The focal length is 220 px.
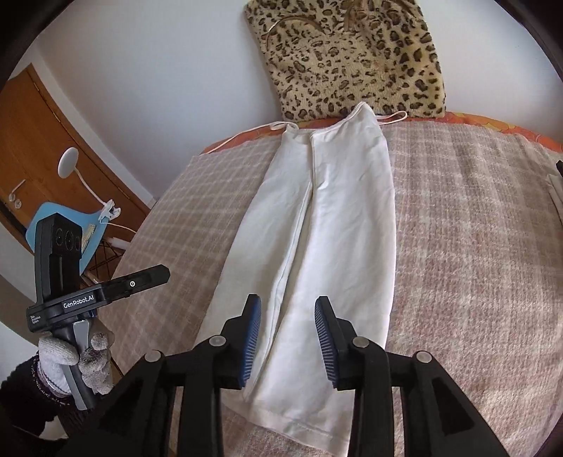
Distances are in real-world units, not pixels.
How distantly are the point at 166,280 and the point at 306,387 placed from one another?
159 mm

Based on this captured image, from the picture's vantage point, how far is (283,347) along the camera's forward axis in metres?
0.173

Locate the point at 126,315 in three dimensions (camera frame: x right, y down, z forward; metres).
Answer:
(-0.299, 0.136, 0.314)

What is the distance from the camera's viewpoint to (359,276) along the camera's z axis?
0.590ft

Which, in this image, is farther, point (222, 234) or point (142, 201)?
point (142, 201)

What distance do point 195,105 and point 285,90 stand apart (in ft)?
1.348

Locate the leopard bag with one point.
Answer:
(352, 52)

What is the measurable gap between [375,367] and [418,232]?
0.165m

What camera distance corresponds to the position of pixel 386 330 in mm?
144

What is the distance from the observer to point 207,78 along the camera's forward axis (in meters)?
0.498

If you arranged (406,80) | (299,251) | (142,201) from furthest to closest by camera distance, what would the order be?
(142,201) → (406,80) → (299,251)

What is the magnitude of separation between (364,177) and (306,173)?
3.38 inches

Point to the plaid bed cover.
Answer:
(475, 246)

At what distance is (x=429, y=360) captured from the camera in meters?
0.061

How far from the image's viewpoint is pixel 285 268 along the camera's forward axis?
220 millimetres

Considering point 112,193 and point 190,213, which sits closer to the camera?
point 190,213

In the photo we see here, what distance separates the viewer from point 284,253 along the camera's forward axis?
232 millimetres

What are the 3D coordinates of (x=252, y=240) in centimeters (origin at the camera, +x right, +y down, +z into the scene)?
(-3.9, -0.4, 26.3)

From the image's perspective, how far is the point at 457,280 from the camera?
0.459 feet
